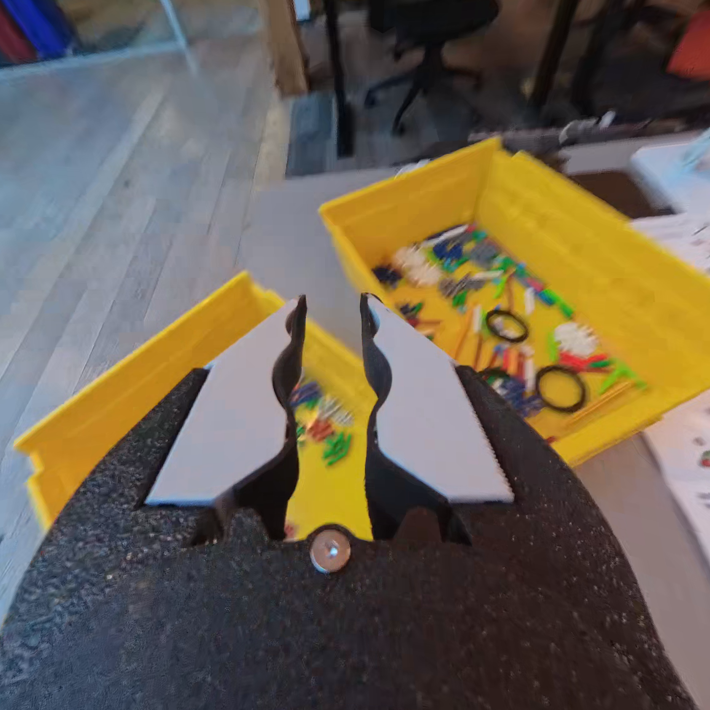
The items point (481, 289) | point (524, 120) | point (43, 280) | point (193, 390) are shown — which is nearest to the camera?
point (193, 390)

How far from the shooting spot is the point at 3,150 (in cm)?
211.7

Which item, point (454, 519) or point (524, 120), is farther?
point (524, 120)

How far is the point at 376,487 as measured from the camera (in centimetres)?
7.8

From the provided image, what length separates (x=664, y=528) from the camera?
27.0 cm

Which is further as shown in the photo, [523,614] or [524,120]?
[524,120]

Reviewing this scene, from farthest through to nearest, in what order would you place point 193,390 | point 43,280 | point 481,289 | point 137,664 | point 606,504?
1. point 43,280
2. point 481,289
3. point 606,504
4. point 193,390
5. point 137,664

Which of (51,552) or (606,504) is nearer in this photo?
(51,552)

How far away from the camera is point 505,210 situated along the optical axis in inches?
15.08

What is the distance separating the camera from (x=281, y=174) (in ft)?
5.51

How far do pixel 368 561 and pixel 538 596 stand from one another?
0.02 m

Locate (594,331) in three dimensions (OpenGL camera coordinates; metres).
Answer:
(0.236, 0.026, -0.347)

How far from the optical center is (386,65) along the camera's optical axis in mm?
2175

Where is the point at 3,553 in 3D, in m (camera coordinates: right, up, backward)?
(-0.988, -0.550, -0.944)

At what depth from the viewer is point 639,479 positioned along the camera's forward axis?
28.7 cm

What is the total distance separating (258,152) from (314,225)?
5.631 ft

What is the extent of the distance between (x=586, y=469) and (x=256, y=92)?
9.186 ft

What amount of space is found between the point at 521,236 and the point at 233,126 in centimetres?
225.9

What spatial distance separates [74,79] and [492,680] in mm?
4301

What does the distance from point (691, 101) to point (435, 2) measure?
4.282 feet

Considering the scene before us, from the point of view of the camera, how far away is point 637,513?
276 millimetres

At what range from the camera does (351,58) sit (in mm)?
2299

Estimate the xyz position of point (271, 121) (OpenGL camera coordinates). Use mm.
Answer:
(-509, 1433, -1961)
